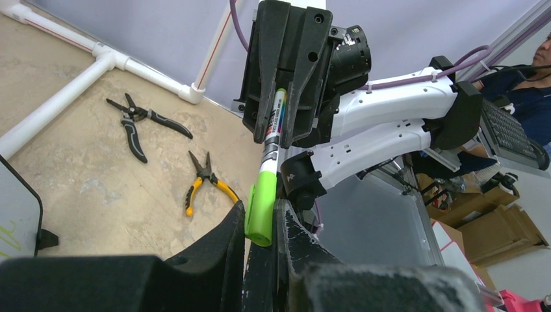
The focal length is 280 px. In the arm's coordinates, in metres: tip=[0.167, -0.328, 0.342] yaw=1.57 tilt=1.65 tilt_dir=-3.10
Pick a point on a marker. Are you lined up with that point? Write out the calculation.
Marker: pixel (258, 214)
Spot straight below the gripper: below the picture
Error right in the picture ≈ -0.007 m
Error up in the picture ≈ -0.014 m (as if seen from straight overhead; perspective puts the point's pixel above the landing spot)
Picture right, in the arm's axes = (cos(yaw), sin(yaw)) = (cos(1.57), sin(1.57)) = (0.001, 1.000)
Picture up, in the arm's axes = (-sin(yaw), cos(yaw)) = (-1.000, 0.001)
Move = error right × picture right + error up × picture up = -0.007 × (0.001, 1.000) + (-0.014) × (-1.000, 0.001) = (0.014, -0.007) m
Target = tip + move = (0.167, -0.328) + (0.014, -0.007) = (0.181, -0.335) m
Length of the move = √(0.014² + (-0.007)²) = 0.016 m
Lined up (within 0.02 m)? 0.016 < 0.02, so yes
